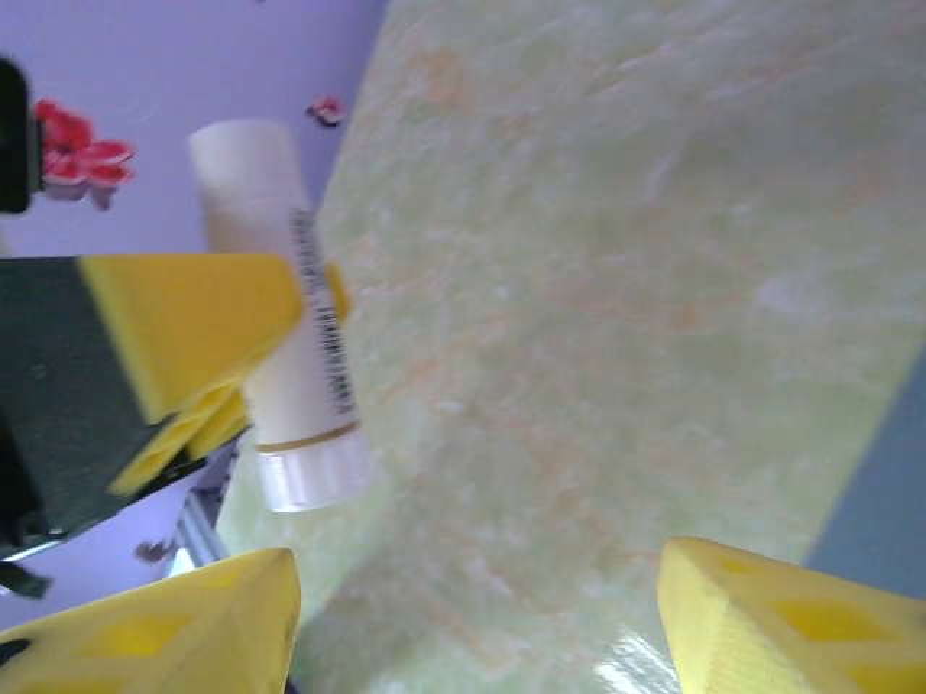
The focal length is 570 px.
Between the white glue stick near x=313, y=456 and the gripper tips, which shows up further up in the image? In the image, the white glue stick near x=313, y=456 appears further up.
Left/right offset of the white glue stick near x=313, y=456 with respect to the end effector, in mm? About 37 millimetres to the left.
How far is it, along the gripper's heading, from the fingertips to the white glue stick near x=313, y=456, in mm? About 37 millimetres along the axis.
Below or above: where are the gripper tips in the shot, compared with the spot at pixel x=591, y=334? In the shot, the gripper tips are below the spot at pixel x=591, y=334.
